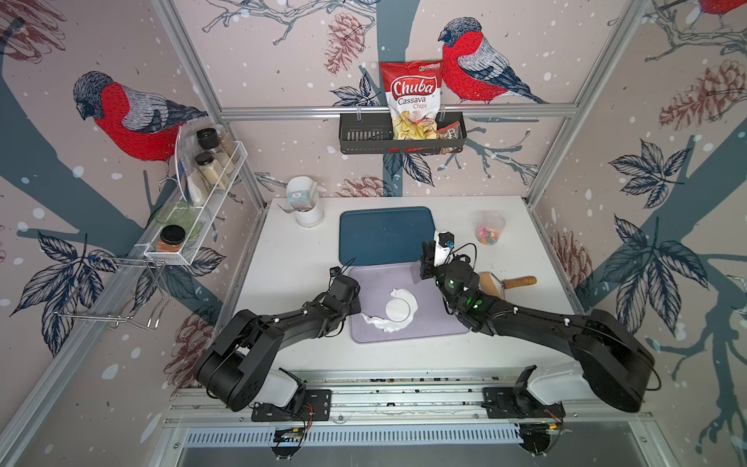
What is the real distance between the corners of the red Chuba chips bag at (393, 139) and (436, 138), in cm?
13.4
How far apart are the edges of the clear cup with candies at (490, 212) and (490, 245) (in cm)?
12.8
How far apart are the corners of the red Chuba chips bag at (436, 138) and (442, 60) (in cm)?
21.2
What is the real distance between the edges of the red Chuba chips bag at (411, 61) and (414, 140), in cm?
21.8
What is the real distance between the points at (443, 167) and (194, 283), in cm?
97.3
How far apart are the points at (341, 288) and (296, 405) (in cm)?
28.4
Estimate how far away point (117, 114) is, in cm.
62.5
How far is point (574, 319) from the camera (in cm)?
48.7
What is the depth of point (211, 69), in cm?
85.6
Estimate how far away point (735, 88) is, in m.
0.543
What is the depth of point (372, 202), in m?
1.250
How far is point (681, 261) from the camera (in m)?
0.649
